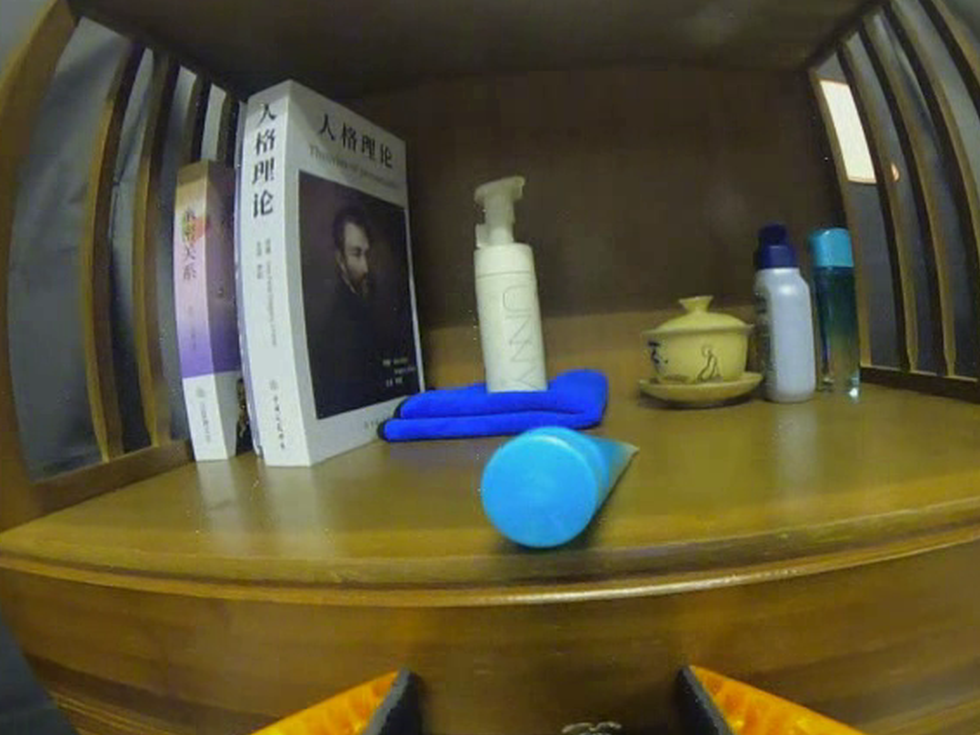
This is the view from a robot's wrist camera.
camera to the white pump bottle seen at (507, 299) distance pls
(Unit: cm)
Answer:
about 37.4 centimetres
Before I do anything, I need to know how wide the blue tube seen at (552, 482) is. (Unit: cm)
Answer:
about 3.2 centimetres
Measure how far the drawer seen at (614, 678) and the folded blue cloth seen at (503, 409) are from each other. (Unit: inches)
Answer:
about 9.0 inches
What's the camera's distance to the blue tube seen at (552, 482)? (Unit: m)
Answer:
about 0.146 metres
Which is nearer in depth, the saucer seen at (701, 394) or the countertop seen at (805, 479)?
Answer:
the countertop
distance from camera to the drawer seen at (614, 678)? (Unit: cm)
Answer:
about 13.9 centimetres
